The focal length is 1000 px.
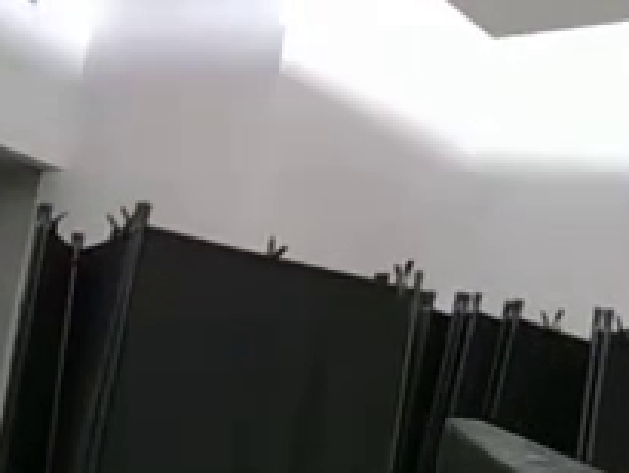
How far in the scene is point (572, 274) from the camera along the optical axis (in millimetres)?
3478

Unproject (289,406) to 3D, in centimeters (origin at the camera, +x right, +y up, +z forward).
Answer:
(-7.2, -45.1, 267.0)

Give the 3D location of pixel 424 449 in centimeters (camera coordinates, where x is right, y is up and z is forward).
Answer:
(30.0, -61.0, 294.5)

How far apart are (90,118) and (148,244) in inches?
49.11

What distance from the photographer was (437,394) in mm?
3010

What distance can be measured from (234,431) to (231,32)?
141.1 cm

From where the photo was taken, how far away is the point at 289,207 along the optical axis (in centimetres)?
307.5

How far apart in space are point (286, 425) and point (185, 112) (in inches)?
47.47

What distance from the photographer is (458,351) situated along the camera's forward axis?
10.038 ft

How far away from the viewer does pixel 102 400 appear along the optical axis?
2.372 metres

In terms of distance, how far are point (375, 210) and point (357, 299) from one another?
472 mm

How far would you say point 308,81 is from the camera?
3.226 meters

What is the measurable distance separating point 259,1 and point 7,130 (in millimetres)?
997

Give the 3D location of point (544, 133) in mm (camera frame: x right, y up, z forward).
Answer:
(741, 339, 3594)

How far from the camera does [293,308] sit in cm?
271.6

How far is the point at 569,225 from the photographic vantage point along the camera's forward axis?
3.517 meters

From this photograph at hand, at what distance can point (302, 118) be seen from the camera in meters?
3.181
